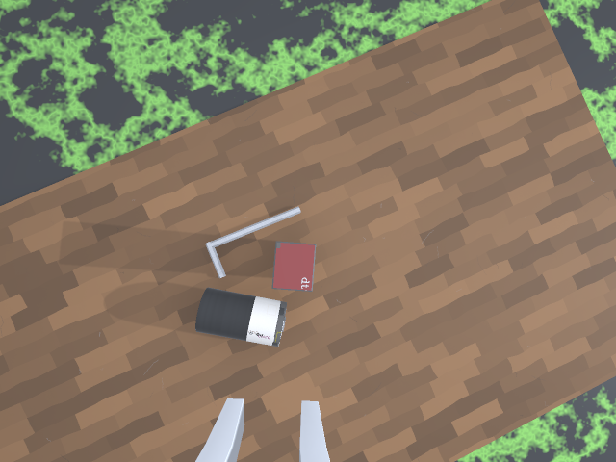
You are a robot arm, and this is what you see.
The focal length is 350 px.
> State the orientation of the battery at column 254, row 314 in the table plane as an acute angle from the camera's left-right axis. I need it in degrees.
11 deg
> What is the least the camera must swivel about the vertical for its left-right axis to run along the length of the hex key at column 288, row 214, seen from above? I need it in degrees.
22 deg
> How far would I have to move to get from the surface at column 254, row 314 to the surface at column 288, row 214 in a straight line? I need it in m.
0.082 m
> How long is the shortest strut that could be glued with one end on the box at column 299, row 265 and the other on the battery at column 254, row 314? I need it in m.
0.015 m
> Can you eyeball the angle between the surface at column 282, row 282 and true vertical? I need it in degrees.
90 deg
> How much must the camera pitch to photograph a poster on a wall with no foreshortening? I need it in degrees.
86 deg
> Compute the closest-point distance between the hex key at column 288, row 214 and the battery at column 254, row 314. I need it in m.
0.010 m
